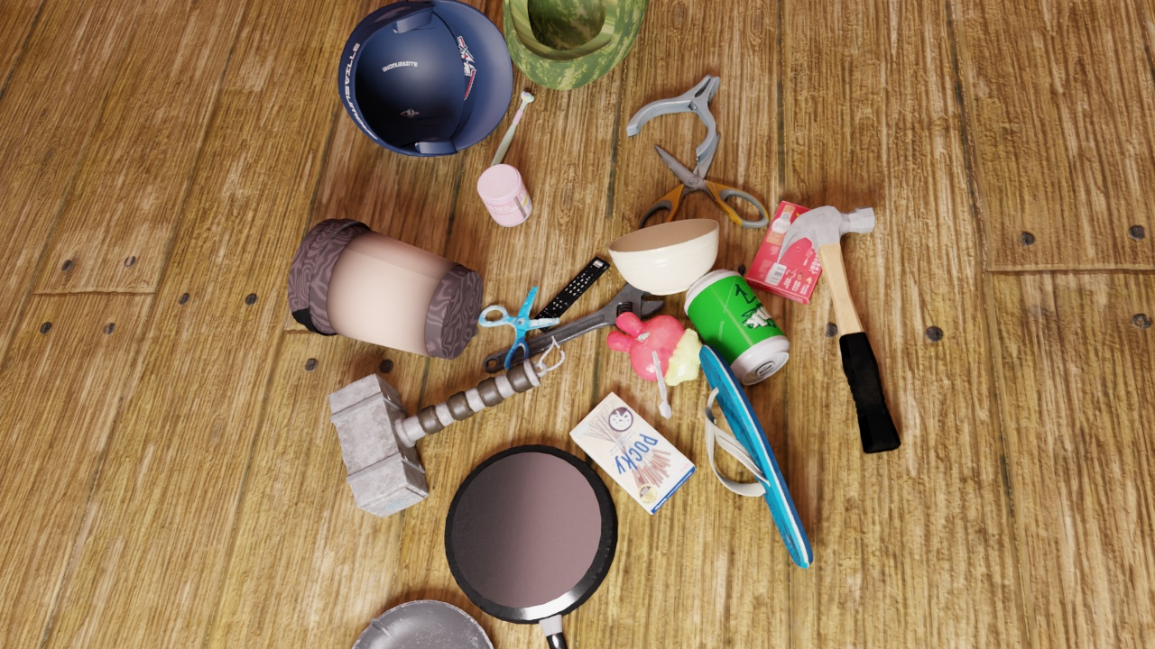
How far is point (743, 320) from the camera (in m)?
1.029
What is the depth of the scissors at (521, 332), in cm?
116.5
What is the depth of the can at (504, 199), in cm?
124.1
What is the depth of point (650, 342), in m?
1.084
